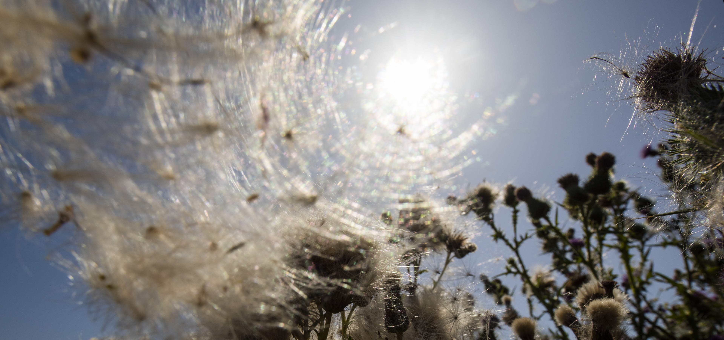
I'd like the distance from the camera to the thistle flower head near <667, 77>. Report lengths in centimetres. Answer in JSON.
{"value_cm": 15.6}

